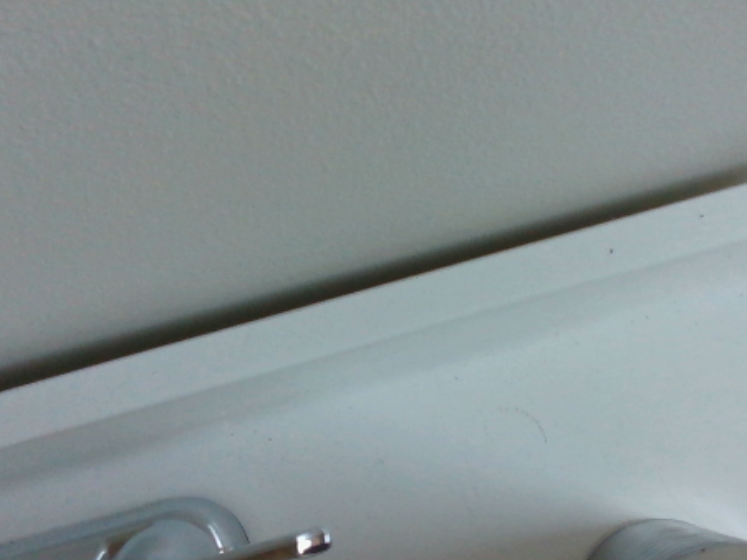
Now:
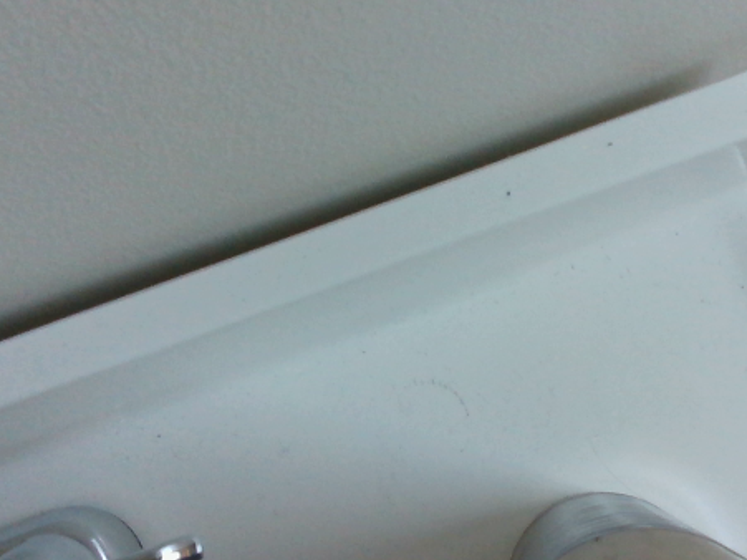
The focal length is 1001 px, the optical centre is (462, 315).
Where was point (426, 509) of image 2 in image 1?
[503, 523]
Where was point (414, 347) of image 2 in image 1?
[502, 377]
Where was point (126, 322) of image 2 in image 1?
[273, 337]
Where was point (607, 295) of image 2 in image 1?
[676, 344]
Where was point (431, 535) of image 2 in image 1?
[506, 547]
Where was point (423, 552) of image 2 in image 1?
out of view
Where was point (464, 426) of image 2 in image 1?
[542, 451]
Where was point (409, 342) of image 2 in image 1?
[498, 372]
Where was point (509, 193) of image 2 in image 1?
[611, 249]
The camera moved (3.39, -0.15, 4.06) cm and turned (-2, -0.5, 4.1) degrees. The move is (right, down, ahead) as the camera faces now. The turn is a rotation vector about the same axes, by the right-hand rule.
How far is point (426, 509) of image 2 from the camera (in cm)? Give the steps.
Same point in image 1: (503, 523)
Lens distortion: small
With the camera's turn undone = (503, 523) rotated by (2, 0.5, -4.1) degrees = (525, 483)
Parallax in x = 525 - 426 = 99 px
Pixels from centre = 525 - 462 = 63 px
Depth = (focal length × move right - pixels from centre × move ahead) / parallax = (1001 × 3.39 - 63 × 4.06) / 99 = (3393.39 - 255.78) / 99 = 3137.61 / 99 = 31.7 cm
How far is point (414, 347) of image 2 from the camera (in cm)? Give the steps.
Same point in image 1: (502, 377)
Lens distortion: small
With the camera's turn undone = (502, 377) rotated by (2, 0.5, -4.1) degrees = (514, 339)
Parallax in x = 514 - 414 = 100 px
Pixels from centre = 514 - 462 = 52 px
Depth = (focal length × move right - pixels from centre × move ahead) / parallax = (1001 × 3.39 - 52 × 4.06) / 100 = (3393.39 - 211.12) / 100 = 3182.27 / 100 = 31.8 cm
